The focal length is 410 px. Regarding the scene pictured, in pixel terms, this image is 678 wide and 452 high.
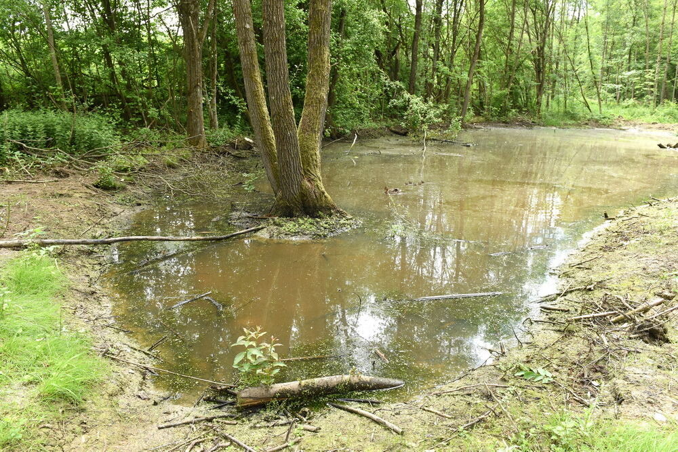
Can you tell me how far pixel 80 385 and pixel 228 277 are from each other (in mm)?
2607

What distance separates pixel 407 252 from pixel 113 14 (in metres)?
13.8

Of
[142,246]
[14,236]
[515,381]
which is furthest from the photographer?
[142,246]

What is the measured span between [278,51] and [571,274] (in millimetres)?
5727

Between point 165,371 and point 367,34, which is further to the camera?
point 367,34

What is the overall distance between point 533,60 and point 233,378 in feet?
114

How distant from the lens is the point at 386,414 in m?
3.05

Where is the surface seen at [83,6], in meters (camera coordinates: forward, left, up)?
(13.68, 8.48, 7.29)

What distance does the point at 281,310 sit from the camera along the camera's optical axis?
4805 mm

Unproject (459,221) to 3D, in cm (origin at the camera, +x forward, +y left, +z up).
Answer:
(796, -233, 8)

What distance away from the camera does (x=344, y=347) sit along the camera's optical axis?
13.4ft

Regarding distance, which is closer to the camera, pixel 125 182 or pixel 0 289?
pixel 0 289

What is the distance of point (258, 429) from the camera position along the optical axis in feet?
9.52

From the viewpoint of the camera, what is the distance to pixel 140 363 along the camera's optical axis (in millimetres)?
3730

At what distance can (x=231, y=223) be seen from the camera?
25.4 feet

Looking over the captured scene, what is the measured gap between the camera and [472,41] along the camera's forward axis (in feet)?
99.0

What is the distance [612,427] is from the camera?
2.53 metres

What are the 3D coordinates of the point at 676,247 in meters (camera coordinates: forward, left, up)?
(5.38, -4.41, -0.27)

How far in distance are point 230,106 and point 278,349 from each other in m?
15.6

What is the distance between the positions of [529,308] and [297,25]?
43.8ft

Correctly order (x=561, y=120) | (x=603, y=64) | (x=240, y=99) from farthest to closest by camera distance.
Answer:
(x=603, y=64) → (x=561, y=120) → (x=240, y=99)

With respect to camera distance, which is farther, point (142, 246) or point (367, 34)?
point (367, 34)

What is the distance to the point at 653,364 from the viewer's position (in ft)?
10.4
